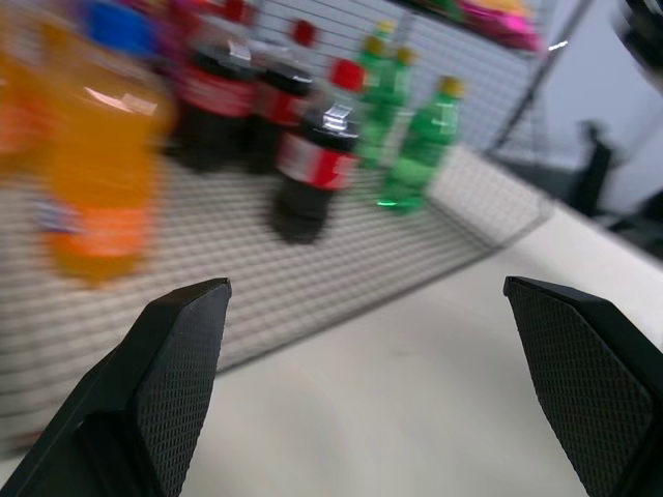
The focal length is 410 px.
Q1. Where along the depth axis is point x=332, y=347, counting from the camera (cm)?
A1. Point x=332, y=347 is at a depth of 28.7 cm.

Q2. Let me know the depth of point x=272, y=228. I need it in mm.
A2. Point x=272, y=228 sits 380 mm from the camera.

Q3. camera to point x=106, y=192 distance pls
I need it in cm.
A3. From where the picture was taken, point x=106, y=192 is about 21.4 cm away.

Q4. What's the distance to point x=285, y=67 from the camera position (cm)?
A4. From the viewpoint of this photo, point x=285, y=67 is 38.1 cm away.

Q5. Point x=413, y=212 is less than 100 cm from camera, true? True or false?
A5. True.

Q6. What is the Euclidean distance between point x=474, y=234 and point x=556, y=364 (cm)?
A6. Taking depth into account, point x=474, y=234 and point x=556, y=364 are 46.9 cm apart.

